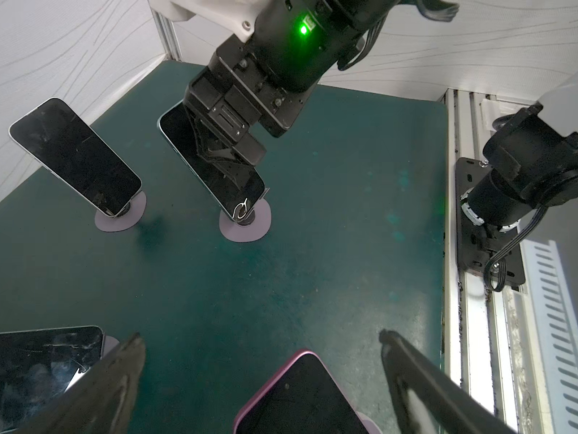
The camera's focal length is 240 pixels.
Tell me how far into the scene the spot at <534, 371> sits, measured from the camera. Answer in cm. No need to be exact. About 29 cm from the camera.
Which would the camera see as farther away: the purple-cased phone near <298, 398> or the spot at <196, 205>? It's the spot at <196, 205>.
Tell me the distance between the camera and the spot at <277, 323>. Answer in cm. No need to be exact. Maybe 31 cm.
